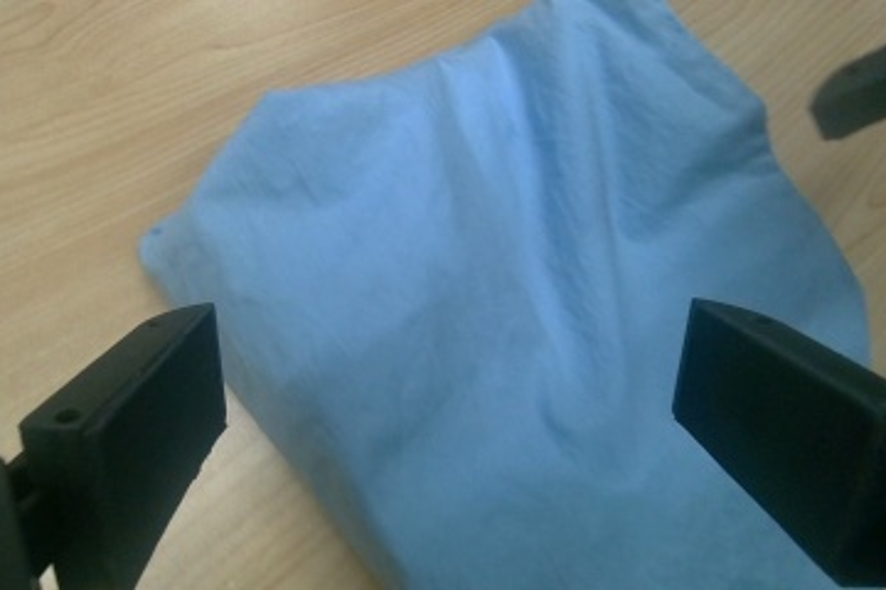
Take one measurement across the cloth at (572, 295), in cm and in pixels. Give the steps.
Real span ≈ 24.5 cm
Opposite edges: (168, 295), (862, 295)
Span in pixels = 862 - 168 = 694 px
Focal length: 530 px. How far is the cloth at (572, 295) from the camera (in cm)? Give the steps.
Distance from the camera = focal length * real span / span in pixels = 530 * 24.5 / 694 = 18.7 cm
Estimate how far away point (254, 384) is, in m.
0.155
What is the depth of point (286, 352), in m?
0.150
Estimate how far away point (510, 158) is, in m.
0.188
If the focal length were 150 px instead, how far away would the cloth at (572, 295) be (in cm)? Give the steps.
Distance from the camera = focal length * real span / span in pixels = 150 * 24.5 / 694 = 5.3 cm
